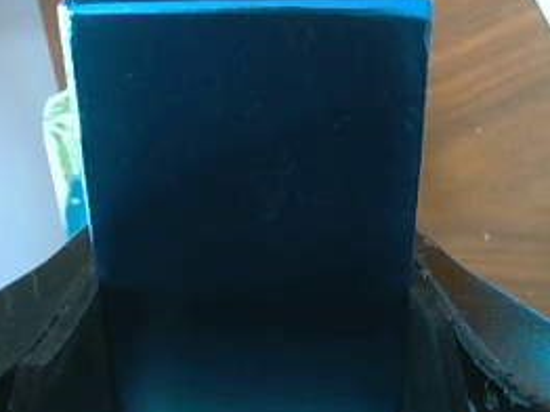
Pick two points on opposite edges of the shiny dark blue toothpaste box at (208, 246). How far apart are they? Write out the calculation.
Physical size ≈ 3.8 cm
Endpoints: (93, 246), (412, 246)
Size in the image = 412 - 93 = 319 px
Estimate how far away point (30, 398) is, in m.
0.076
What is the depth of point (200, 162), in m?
0.093
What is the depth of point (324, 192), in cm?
9.5
